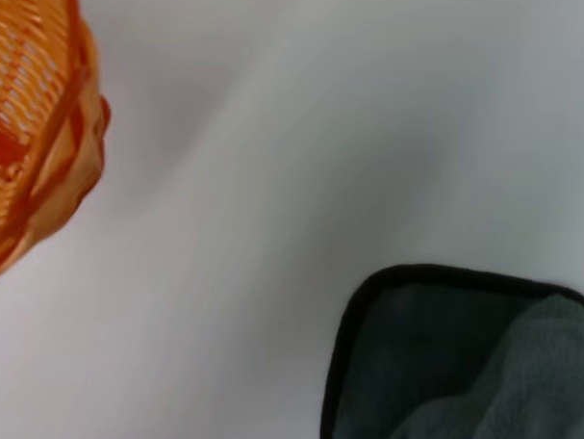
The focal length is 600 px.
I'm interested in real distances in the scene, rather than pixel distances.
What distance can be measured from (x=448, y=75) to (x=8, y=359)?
0.24m

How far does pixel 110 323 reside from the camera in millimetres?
277

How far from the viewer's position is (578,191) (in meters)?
0.26

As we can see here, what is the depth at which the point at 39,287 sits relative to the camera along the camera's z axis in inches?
11.05

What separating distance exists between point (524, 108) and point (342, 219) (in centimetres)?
9.3

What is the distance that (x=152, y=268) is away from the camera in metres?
0.28

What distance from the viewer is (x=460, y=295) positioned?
0.26m

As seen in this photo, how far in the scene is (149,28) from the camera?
0.938 ft

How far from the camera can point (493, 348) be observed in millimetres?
253

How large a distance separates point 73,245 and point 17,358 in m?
0.06

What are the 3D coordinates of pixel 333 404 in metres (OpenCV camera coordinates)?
(0.018, 0.082, 0.266)

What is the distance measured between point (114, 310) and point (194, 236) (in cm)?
5.1

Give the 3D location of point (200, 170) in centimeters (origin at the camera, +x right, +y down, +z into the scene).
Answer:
(-4.3, -2.3, 27.9)

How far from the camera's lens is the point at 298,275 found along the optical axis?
0.27 metres
